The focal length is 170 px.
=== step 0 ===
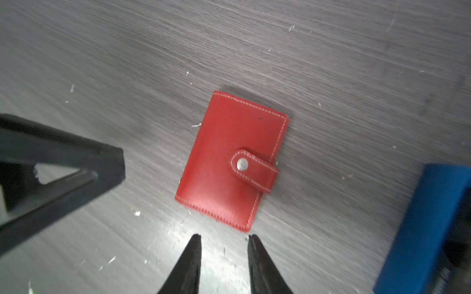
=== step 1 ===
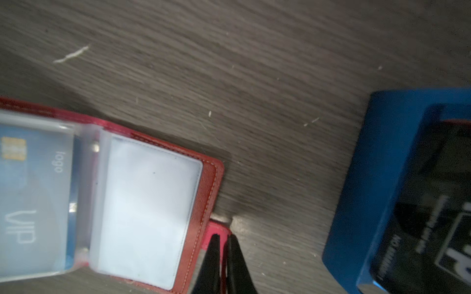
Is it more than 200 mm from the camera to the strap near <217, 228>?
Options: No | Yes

No

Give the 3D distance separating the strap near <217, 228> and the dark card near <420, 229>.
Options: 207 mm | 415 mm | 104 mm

104 mm

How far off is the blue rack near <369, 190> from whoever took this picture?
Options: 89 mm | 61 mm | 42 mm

89 mm

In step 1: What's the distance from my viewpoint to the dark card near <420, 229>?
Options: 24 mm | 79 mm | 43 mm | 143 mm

79 mm

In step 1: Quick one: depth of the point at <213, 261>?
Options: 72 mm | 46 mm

72 mm

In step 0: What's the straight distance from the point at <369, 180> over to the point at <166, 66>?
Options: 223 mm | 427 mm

223 mm

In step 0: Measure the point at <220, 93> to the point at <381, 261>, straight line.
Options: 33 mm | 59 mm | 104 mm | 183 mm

183 mm

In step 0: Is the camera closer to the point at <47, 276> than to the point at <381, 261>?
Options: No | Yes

No

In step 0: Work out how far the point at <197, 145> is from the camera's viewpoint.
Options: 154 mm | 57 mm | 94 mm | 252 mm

154 mm

